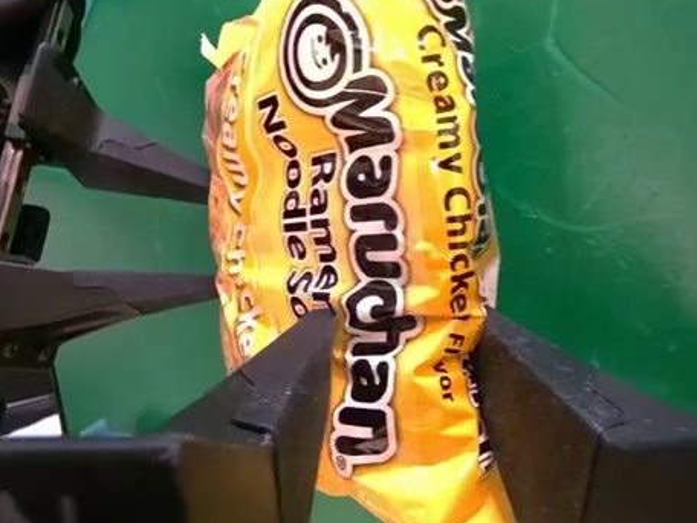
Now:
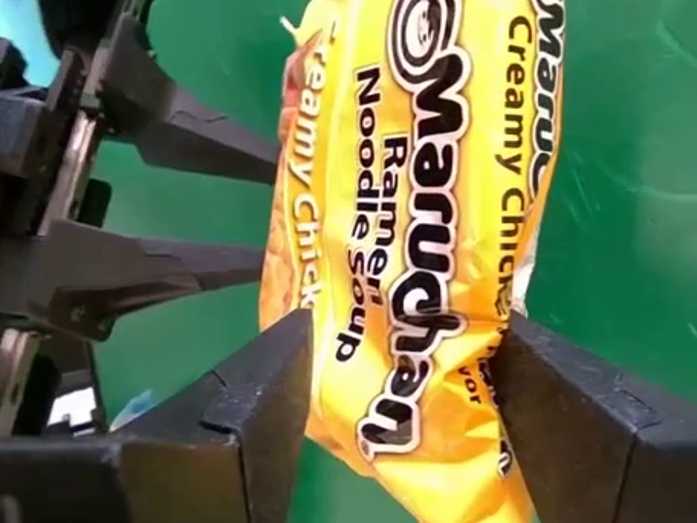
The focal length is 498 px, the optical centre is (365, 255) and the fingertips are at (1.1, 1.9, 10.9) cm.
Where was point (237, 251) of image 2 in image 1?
[173, 278]
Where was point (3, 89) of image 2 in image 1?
out of view
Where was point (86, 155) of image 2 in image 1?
[15, 186]
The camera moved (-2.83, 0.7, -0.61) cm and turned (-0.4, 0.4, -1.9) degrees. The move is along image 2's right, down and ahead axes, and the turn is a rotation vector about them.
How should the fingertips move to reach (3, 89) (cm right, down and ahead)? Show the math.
In image 1: out of view, so can't triangulate
Depth ≈ 13.8 cm
Right of the camera ≈ -10.2 cm
Down from the camera ≈ -4.7 cm
Offset = (right, down, depth) - fingertips = (-10.2, -4.7, 13.8) - (1.1, 1.9, 10.9) = (-11.3, -6.6, 2.9) cm
Between the fingers? no
